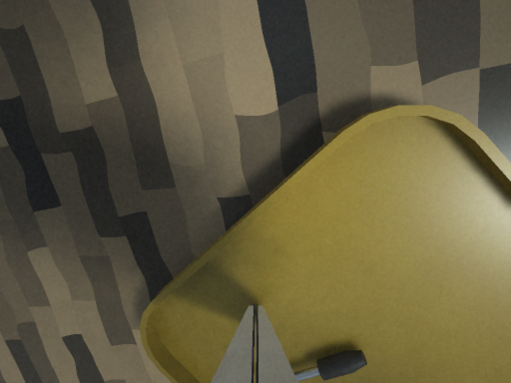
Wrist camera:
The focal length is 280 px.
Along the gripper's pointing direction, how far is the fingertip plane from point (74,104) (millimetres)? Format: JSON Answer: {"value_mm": 7}
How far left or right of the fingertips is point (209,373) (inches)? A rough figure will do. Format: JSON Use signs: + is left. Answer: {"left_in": 1}
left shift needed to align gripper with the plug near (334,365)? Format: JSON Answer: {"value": false}
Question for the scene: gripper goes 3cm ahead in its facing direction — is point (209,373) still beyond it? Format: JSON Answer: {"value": false}
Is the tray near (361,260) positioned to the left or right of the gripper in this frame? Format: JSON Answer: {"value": "right"}
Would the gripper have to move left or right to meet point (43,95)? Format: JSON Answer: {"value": "left"}
